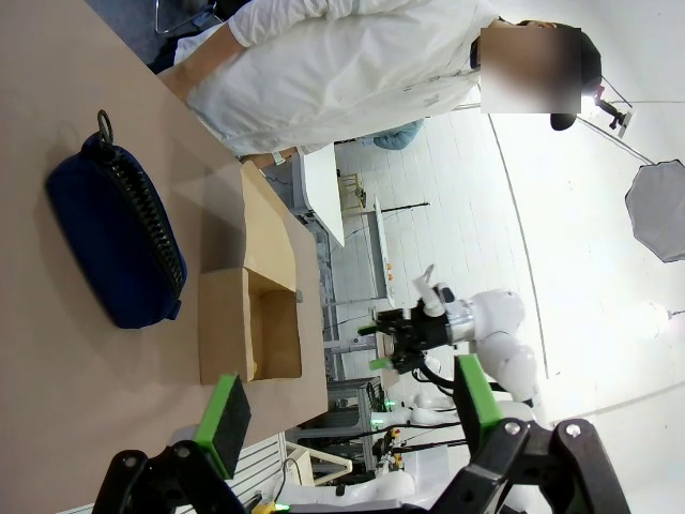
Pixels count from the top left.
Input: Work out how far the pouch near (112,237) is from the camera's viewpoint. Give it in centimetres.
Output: 34.2 cm
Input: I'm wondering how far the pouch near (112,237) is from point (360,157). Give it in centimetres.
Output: 493.3 cm
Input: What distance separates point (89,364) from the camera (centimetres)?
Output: 34.7 cm
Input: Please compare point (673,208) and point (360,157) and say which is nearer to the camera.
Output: point (673,208)
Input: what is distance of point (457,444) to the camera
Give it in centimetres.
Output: 282.9 cm
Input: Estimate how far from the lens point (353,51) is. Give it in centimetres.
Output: 64.7 cm
